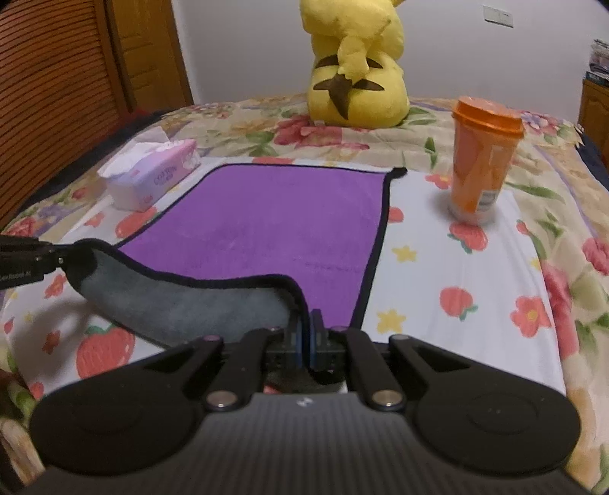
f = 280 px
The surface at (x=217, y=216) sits 34.0 cm from the camera.
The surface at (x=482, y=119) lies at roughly 20.8 cm from the camera.
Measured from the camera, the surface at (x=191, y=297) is 18.6 cm away.
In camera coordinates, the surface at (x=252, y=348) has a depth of 8.4 cm.
